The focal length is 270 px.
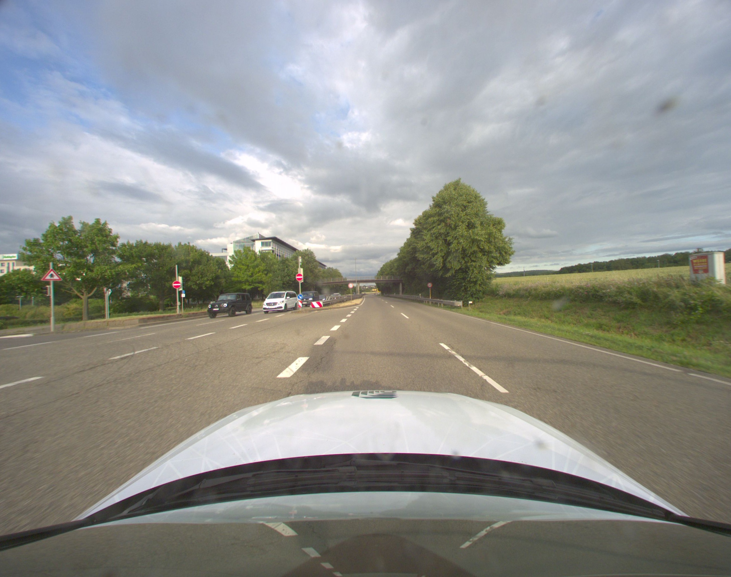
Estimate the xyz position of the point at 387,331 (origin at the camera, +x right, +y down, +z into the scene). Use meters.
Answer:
(0.64, 1.69, 10.38)

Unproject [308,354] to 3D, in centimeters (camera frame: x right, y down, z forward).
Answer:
(-153, 165, 680)

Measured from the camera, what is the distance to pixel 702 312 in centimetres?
880

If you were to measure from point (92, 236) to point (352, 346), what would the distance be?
35.1m

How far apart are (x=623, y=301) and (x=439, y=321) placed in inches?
302

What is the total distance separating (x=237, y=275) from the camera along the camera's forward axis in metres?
55.4

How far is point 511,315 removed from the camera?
679 inches

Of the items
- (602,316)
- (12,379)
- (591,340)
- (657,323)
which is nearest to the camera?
(12,379)

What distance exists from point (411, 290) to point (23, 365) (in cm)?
6860

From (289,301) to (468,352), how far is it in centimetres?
2079

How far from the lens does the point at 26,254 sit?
25.4m

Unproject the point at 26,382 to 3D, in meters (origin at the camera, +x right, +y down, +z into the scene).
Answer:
(-6.47, 1.78, 5.15)

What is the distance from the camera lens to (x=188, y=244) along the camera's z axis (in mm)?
47812

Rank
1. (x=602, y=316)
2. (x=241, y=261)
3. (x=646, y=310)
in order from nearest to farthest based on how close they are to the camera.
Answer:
(x=646, y=310) → (x=602, y=316) → (x=241, y=261)

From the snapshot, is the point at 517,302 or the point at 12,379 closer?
the point at 12,379

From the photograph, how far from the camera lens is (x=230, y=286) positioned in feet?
186

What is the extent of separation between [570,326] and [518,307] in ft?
23.5

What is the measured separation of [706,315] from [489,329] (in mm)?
6368

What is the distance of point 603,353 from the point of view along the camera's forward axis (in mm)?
6379

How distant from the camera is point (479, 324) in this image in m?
12.2

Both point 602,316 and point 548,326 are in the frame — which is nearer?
point 548,326

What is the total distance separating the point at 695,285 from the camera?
9848 mm

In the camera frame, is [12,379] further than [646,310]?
No
